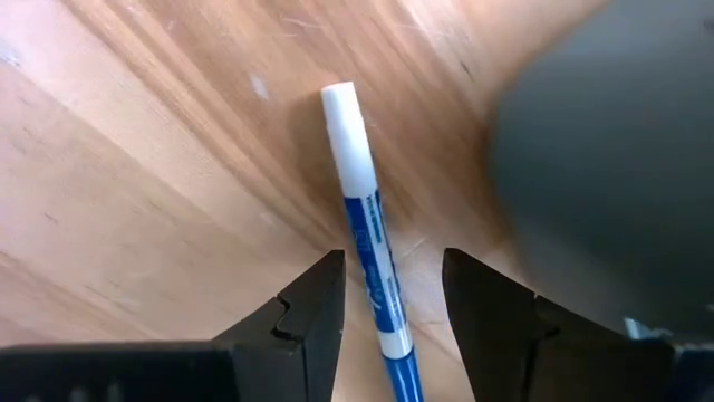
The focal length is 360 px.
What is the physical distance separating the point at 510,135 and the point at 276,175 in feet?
0.260

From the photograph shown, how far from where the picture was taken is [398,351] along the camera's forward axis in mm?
132

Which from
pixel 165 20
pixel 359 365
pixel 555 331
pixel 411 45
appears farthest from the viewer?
pixel 359 365

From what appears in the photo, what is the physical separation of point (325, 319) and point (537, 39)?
0.112 meters

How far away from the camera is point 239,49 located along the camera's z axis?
0.300ft

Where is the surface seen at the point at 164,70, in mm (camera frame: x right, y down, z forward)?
(-49, -32, 88)

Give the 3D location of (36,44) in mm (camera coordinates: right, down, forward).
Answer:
(-71, -34, 78)

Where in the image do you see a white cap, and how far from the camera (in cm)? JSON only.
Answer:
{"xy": [351, 145], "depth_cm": 10.3}

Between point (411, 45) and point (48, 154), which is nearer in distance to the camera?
point (48, 154)

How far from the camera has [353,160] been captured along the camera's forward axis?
10.5 centimetres

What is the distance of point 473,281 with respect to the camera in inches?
3.26

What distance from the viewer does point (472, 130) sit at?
12.3 centimetres

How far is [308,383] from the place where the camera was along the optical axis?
6.5 cm

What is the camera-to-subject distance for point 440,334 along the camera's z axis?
0.153 m

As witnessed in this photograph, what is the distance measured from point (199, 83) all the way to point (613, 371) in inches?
3.93

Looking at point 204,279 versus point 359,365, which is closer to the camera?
point 204,279

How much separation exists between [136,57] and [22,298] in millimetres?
70

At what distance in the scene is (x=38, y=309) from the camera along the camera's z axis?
9.6cm
